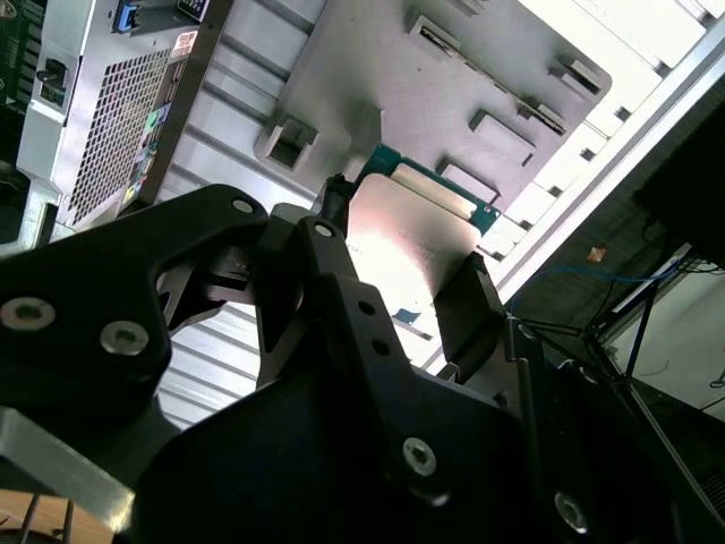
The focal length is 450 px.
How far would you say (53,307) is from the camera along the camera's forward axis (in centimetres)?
6.3

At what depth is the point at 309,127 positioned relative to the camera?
36.5cm

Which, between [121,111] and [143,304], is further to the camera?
[121,111]

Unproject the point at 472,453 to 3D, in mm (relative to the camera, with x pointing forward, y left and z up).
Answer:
(74, -19, -31)

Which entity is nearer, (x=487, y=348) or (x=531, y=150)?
(x=487, y=348)

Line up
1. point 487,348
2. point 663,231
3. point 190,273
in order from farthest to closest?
point 663,231 → point 487,348 → point 190,273

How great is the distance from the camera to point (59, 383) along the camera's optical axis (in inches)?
2.23

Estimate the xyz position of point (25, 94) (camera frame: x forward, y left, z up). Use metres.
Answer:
(0.339, 0.257, 0.134)

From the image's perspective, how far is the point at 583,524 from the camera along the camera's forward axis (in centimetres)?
6.6

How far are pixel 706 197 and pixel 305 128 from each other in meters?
1.122

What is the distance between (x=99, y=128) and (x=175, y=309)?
0.201m

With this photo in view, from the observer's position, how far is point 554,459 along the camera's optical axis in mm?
76

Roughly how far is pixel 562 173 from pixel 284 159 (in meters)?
0.239

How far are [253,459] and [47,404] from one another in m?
0.028

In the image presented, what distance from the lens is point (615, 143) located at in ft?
1.231

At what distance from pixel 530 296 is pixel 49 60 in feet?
4.690

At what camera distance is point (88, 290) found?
68 millimetres

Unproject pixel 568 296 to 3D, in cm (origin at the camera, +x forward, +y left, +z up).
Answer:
(143.3, -66.4, -8.5)

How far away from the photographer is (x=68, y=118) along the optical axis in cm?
20.8

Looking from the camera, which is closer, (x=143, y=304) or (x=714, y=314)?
(x=143, y=304)

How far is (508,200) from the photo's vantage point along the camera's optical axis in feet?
1.300

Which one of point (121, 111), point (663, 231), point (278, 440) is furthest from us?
point (663, 231)

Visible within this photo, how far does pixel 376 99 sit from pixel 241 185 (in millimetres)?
142
